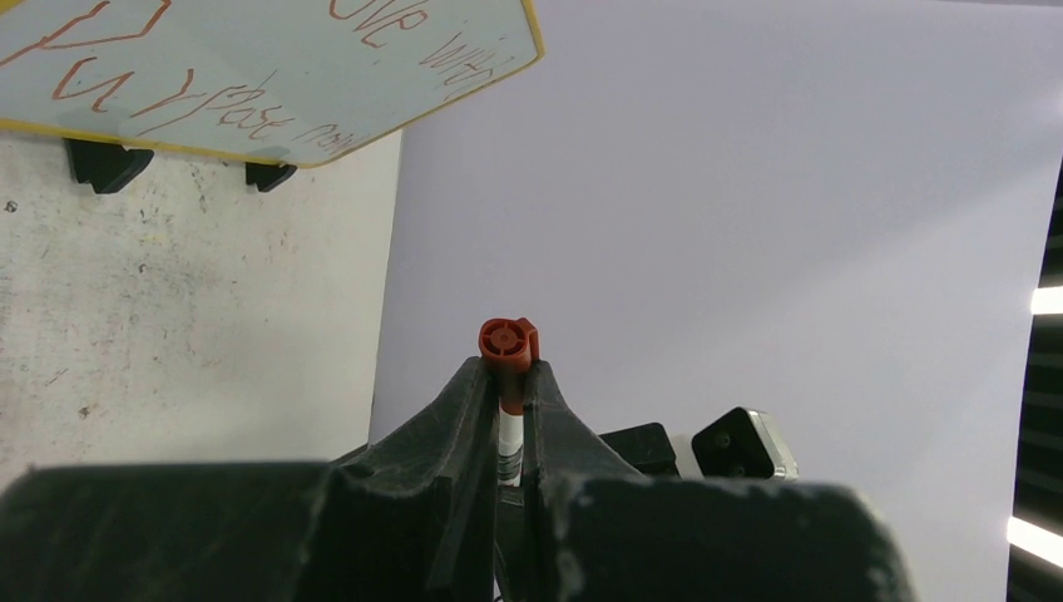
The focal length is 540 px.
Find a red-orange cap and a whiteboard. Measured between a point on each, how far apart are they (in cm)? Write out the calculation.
Red-orange cap: pixel (507, 337), depth ~ 12.9 cm
Whiteboard: pixel (263, 80), depth ~ 26.1 cm
Gap across the image ~ 17.0 cm
Depth gap = 26.1 - 12.9 = 13.2 cm
Straight-line distance = sqrt(gap across the image**2 + depth gap**2) = sqrt(17.0**2 + 13.2**2) = 21.5 cm
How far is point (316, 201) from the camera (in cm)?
50.1
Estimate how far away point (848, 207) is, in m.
0.745
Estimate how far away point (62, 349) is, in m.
0.262
